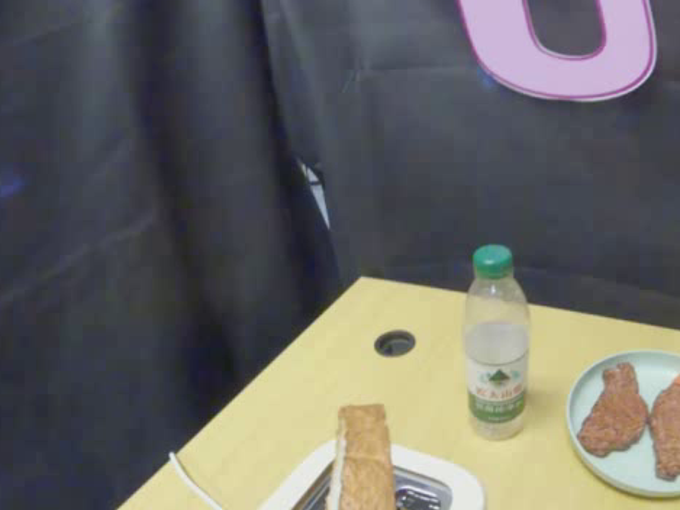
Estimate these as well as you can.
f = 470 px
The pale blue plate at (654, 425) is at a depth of 372 mm.
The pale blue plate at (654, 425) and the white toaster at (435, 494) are 302 mm apart.
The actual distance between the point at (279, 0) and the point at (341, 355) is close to 708 mm.
